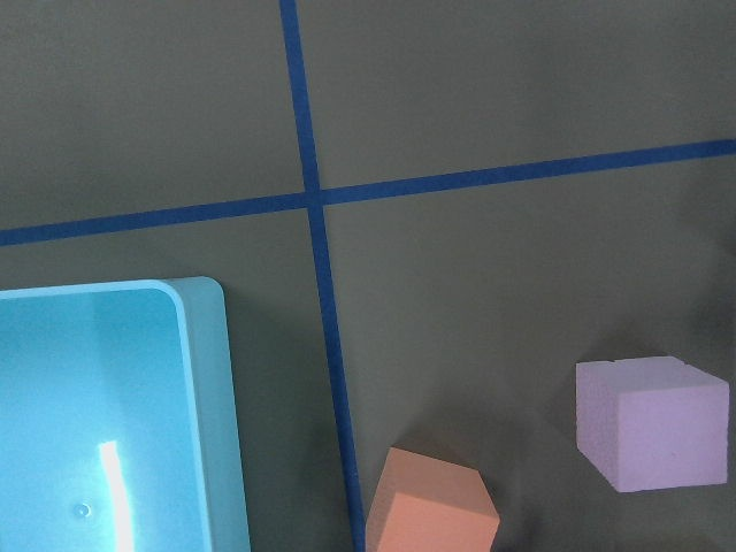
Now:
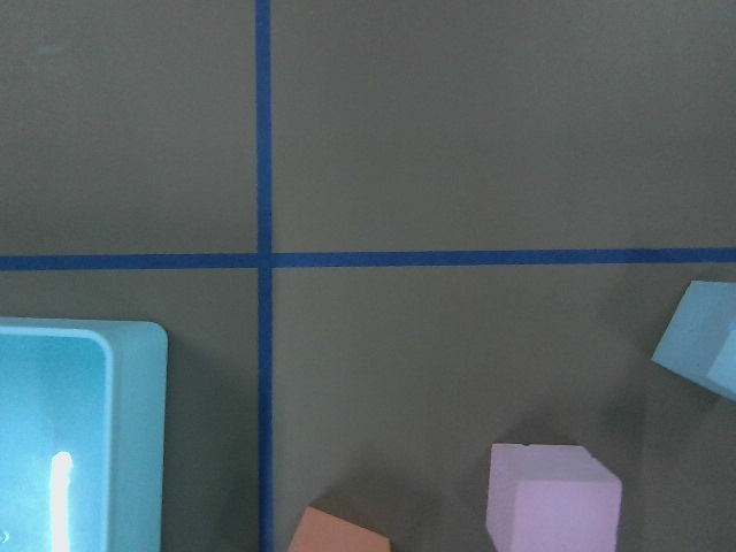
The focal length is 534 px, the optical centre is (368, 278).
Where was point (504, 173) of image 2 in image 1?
[562, 70]
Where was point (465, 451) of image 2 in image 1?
[547, 374]
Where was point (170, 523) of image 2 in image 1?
[252, 480]
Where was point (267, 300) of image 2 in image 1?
[322, 240]
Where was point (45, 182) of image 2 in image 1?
[71, 142]
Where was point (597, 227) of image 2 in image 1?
[669, 118]
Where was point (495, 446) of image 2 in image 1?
[579, 366]
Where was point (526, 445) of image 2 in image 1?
[612, 361]
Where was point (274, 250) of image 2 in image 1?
[322, 186]
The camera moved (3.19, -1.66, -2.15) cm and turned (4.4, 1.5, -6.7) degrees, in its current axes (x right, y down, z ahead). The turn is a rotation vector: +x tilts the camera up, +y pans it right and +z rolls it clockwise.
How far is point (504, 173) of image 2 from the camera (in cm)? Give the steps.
In image 1: (562, 70)
Lens distortion: small
With the camera's turn undone = (562, 70) rotated by (-4.4, -1.5, 6.7) degrees = (562, 140)
Parallax in x = 562 - 504 = 58 px
Pixels from centre = 562 - 368 = 194 px
Depth = (focal length * move right - pixels from centre * move ahead) / parallax = (534 * 3.19 - 194 * (-2.15)) / 58 = (1703.46 - (-417.1)) / 58 = 2120.56 / 58 = 36.6 cm
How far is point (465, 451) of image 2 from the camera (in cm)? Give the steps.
In image 1: (547, 374)
Lens distortion: small
With the camera's turn undone = (547, 374) rotated by (-4.4, -1.5, 6.7) degrees = (520, 436)
Parallax in x = 520 - 465 = 55 px
Pixels from centre = 520 - 368 = 152 px
Depth = (focal length * move right - pixels from centre * move ahead) / parallax = (534 * 3.19 - 152 * (-2.15)) / 55 = (1703.46 - (-326.8)) / 55 = 2030.26 / 55 = 36.9 cm
